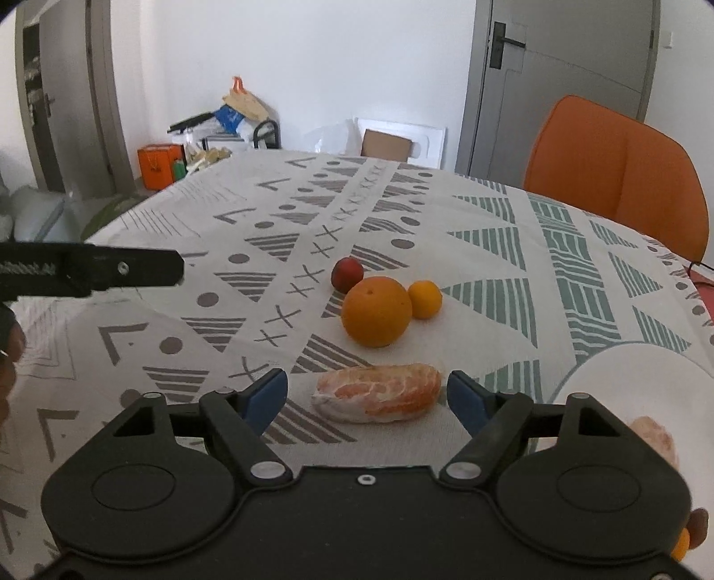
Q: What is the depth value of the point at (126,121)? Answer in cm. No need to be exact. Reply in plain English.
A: Relative to the camera, the point at (126,121) sits at a depth of 180 centimetres.
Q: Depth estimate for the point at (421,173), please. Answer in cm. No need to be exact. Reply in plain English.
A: The distance from the camera to the point at (421,173) is 42 centimetres.
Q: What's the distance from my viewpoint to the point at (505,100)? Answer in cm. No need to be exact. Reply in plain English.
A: The point at (505,100) has a depth from the camera of 125 centimetres.
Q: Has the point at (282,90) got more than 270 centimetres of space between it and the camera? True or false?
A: False.
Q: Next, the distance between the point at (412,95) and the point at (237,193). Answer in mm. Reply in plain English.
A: In the real scene, the point at (412,95) and the point at (237,193) are separated by 1376 millimetres, point to point.
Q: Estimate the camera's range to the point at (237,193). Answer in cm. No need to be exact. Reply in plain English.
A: In this image, the depth of the point at (237,193) is roughly 36 centimetres.
